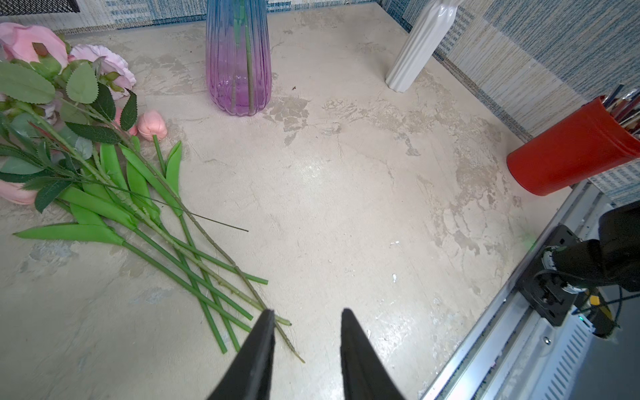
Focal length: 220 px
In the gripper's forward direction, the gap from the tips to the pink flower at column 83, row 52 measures 28.3 cm.
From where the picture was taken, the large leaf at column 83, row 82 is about 26.8 cm away.
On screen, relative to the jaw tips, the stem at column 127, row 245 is higher.
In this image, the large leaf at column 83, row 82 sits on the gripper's left.
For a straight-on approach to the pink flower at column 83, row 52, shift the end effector 30.1 cm to the left and 11.2 cm up.
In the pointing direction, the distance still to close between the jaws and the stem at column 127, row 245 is 14.3 cm.
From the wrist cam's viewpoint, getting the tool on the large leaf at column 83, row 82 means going up.
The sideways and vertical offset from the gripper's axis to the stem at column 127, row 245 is 20.9 cm to the left and 7.7 cm down.
